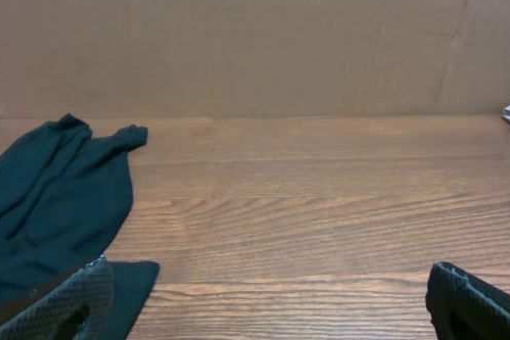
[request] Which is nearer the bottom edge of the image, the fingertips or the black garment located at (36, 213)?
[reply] The fingertips are closer to the bottom edge than the black garment located at (36, 213).
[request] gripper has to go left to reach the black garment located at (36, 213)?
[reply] yes
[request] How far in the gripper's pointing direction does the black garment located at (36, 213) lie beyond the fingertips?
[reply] It's 22.1 centimetres.
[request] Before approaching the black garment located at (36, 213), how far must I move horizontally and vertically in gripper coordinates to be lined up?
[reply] You'd move 25.5 centimetres left and 14.0 centimetres down.
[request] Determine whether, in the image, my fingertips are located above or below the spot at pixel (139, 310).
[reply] The fingertips appear above the spot at pixel (139, 310) in the image.
